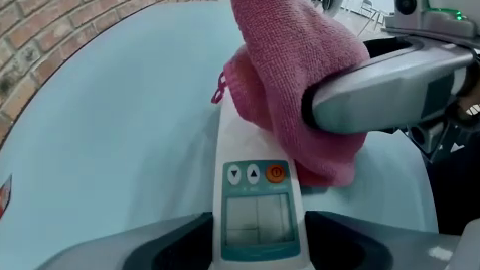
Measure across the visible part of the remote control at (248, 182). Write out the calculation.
Real size ≈ 5.2 cm
Edge pixels: (214, 182), (298, 182)
Apparent size = 298 − 214 = 84 px
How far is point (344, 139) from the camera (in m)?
0.079
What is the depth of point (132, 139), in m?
0.121
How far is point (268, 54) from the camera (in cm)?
6.0
